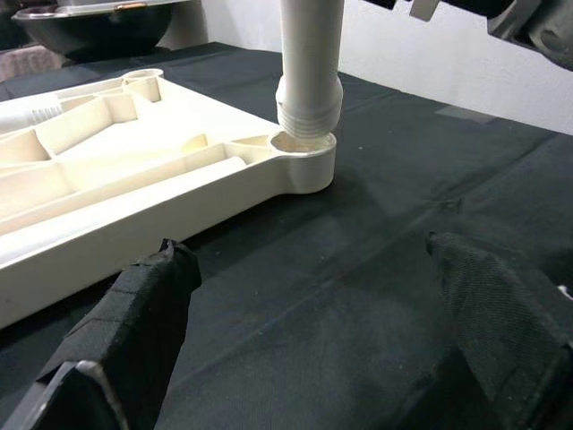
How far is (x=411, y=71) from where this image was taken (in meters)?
0.488

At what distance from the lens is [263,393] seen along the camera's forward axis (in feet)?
0.521

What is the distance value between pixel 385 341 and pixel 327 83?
0.164 metres

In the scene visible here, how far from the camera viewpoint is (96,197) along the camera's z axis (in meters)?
0.244

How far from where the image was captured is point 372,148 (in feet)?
1.163

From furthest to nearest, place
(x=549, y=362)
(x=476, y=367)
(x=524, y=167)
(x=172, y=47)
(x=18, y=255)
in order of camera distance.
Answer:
(x=172, y=47)
(x=524, y=167)
(x=18, y=255)
(x=476, y=367)
(x=549, y=362)

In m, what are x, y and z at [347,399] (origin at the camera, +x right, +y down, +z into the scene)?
(0.025, 0.079, 0.155)

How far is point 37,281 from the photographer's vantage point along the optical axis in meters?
0.190

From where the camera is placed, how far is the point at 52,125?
35.9 cm

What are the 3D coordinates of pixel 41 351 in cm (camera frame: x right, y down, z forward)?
(-12.5, 7.0, 18.6)

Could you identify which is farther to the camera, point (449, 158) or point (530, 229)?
point (449, 158)

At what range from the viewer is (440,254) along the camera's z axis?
9.9 centimetres

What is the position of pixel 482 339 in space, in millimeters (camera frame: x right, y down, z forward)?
(42, 27, 80)

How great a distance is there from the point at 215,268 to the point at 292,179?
0.089 metres

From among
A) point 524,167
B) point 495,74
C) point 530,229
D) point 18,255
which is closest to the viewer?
point 18,255

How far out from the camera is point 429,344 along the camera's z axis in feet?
0.573

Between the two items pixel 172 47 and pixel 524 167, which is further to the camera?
pixel 172 47

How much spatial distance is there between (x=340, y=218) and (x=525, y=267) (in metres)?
0.185

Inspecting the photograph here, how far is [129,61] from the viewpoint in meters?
0.733

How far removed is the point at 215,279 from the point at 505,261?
16.7 cm

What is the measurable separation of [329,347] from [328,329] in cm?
1.0

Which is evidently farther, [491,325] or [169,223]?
[169,223]

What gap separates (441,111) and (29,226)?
0.428 meters
